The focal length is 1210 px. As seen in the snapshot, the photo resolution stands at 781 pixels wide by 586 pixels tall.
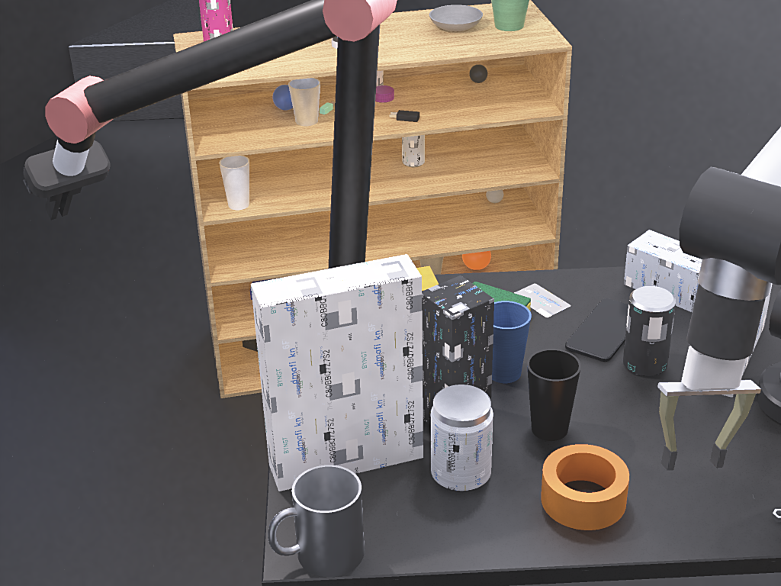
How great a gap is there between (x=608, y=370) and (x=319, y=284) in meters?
0.542

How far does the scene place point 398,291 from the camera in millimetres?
1488

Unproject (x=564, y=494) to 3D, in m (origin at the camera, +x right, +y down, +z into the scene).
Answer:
(0.218, 0.252, 1.515)

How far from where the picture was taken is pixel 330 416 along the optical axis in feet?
5.115

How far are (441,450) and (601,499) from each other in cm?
21.2

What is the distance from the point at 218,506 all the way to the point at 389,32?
109.3cm

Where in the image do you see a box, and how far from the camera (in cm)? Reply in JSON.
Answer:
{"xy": [456, 339], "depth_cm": 157.9}

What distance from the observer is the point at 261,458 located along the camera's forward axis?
2698mm

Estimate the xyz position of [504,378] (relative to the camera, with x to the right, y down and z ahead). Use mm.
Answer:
(168, 125, 1777)

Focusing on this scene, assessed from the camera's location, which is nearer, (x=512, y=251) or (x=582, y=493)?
(x=582, y=493)

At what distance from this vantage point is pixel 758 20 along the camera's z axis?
4.832 m

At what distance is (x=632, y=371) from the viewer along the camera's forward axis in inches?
70.54

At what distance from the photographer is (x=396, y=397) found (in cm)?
157.7

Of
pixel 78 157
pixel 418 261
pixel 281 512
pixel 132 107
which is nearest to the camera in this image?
pixel 281 512

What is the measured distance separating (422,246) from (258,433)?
1.886 feet

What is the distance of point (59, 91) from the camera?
405.4 cm

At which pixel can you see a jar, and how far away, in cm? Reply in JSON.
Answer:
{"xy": [461, 437], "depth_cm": 153.6}

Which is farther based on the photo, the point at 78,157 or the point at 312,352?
the point at 78,157

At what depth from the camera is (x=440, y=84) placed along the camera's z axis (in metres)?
2.809
